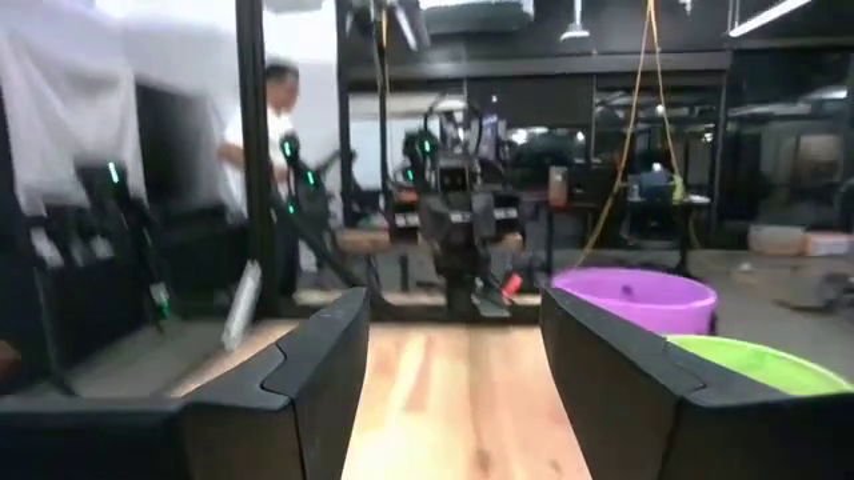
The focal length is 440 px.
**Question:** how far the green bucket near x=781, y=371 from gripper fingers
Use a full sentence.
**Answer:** The separation between the fingertips and the green bucket near x=781, y=371 measures 394 mm.

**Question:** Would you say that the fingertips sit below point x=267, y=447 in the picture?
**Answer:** No.

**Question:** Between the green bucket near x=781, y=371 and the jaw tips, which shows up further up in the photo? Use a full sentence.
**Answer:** The jaw tips are further up in the photo.

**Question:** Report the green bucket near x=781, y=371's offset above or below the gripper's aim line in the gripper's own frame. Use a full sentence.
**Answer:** The gripper's vertical error to the green bucket near x=781, y=371, expressed in its own frame, is 176 mm down.

